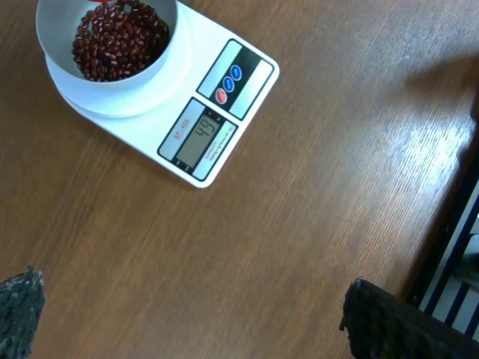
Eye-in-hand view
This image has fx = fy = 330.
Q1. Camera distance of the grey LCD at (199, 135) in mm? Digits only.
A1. 324

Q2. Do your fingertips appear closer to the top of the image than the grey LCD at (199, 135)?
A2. No

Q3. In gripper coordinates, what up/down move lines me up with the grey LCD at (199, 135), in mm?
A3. down by 30

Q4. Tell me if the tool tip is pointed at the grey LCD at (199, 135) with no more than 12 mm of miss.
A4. No

